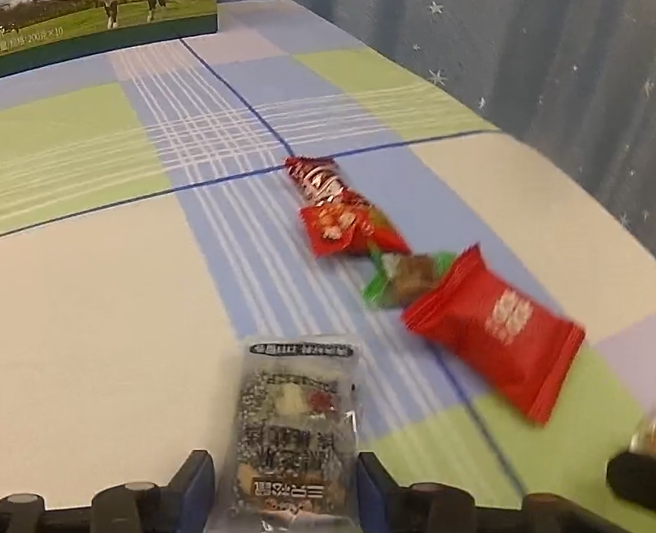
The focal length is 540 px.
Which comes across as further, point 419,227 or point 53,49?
point 53,49

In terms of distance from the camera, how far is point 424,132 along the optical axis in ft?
1.16

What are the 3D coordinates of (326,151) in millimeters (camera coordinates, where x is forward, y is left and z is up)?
(320, 1, 70)

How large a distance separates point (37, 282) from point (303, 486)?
16.1cm

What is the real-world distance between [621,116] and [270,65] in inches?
29.27

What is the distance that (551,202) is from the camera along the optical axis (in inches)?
12.22

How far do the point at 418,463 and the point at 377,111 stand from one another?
0.27 metres

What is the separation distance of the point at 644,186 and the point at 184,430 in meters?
1.01

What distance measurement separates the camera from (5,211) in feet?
0.84

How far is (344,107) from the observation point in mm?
369

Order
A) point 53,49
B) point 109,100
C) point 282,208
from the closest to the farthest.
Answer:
point 282,208
point 109,100
point 53,49

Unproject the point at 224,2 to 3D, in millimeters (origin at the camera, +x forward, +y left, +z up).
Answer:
(627, 126, 346)

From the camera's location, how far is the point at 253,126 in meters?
0.34

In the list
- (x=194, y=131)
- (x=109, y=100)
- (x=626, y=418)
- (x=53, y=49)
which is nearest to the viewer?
(x=626, y=418)

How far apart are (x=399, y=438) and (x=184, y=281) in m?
0.11

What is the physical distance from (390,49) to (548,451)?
0.69 m

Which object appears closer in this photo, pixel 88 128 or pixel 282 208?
pixel 282 208

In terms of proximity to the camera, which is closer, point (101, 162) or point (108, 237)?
point (108, 237)

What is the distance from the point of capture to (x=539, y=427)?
0.19 meters

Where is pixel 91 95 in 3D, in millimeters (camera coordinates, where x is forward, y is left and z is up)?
(368, 176, 135)

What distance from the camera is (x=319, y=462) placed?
0.462 ft

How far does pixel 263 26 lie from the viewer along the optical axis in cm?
51.3

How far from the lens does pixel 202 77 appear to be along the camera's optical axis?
39.7 cm
